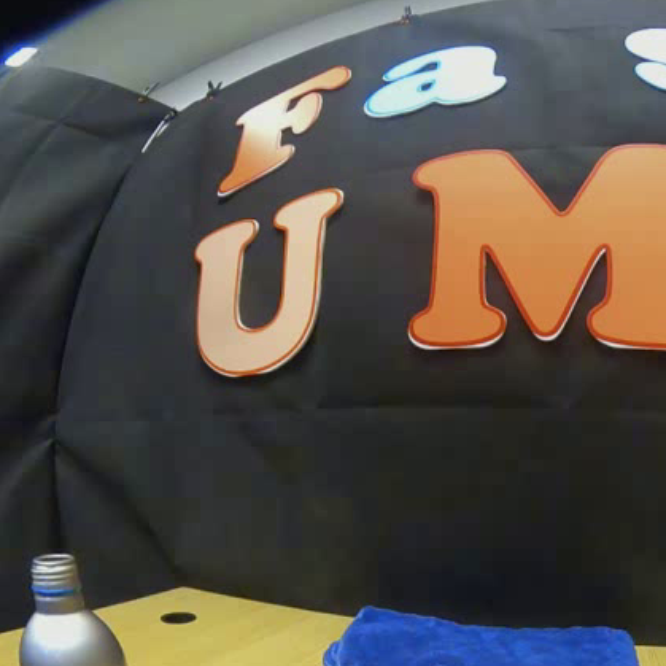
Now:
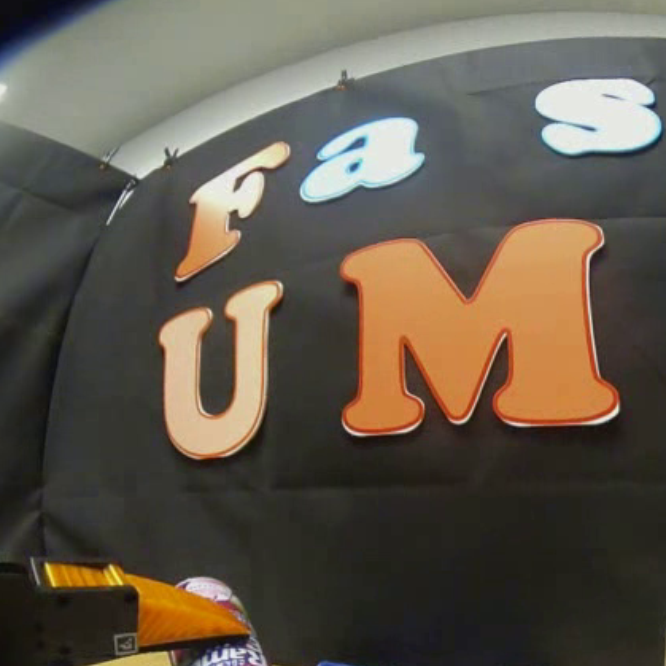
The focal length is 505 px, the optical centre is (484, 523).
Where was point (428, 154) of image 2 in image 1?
[510, 78]
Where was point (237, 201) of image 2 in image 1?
[291, 118]
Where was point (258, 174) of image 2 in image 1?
[315, 94]
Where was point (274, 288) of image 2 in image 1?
[333, 196]
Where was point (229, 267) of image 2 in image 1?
[280, 180]
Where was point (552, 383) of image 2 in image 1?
[655, 305]
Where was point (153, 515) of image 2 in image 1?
[178, 440]
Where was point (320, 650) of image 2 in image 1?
[363, 594]
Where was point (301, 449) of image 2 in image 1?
[355, 364]
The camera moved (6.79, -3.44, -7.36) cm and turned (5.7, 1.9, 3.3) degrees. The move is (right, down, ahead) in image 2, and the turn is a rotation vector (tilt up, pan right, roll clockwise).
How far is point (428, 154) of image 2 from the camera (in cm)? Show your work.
Match in image 1: (510, 78)
Lens distortion: too large to triangulate
Depth: about 59.1 cm
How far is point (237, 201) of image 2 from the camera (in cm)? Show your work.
Match in image 1: (291, 118)
Lens distortion: too large to triangulate
Depth: about 69.1 cm
